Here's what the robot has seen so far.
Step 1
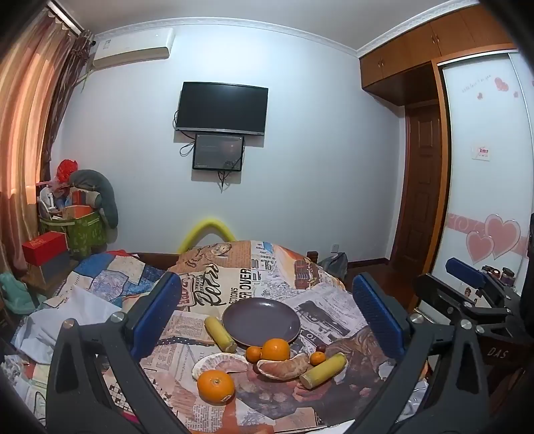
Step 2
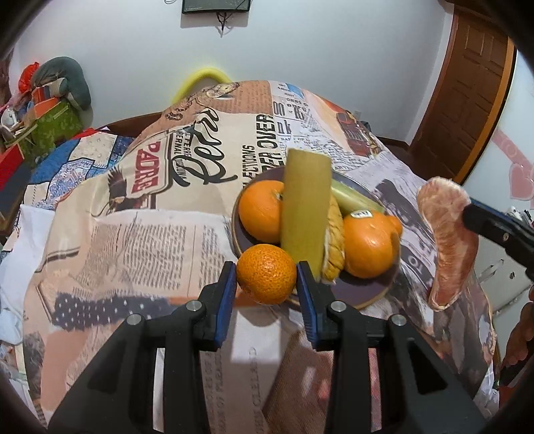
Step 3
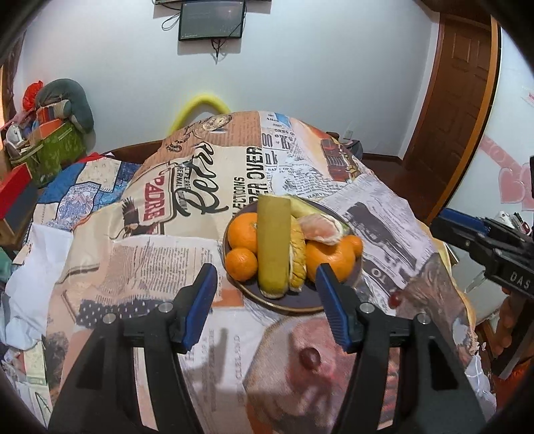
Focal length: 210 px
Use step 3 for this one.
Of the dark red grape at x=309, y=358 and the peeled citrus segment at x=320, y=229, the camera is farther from the peeled citrus segment.
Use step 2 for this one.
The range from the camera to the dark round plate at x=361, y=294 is 17 centimetres.
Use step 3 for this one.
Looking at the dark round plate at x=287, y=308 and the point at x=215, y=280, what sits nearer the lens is the point at x=215, y=280.
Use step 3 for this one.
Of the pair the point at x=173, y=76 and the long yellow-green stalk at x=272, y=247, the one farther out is the point at x=173, y=76.
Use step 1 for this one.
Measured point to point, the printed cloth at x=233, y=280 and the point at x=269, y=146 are 130 centimetres apart.
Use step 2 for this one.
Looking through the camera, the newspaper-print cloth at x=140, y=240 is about 17 centimetres away.
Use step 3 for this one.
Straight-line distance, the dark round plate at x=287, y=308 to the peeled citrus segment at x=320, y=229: 10 centimetres.
